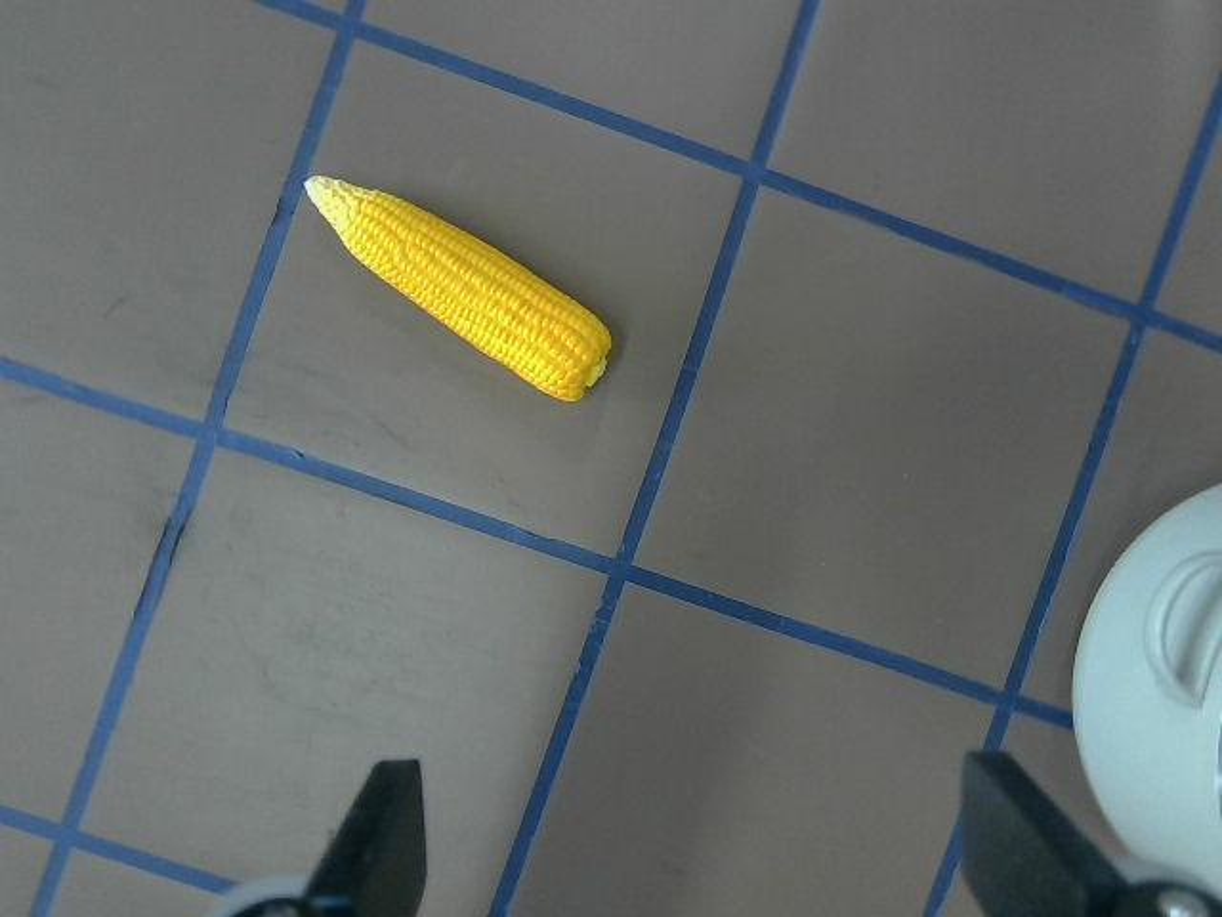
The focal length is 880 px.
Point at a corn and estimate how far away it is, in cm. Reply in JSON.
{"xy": [472, 287], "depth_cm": 44.7}
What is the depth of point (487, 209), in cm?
49.4
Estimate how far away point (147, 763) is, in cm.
48.7
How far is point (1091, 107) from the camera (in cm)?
51.3
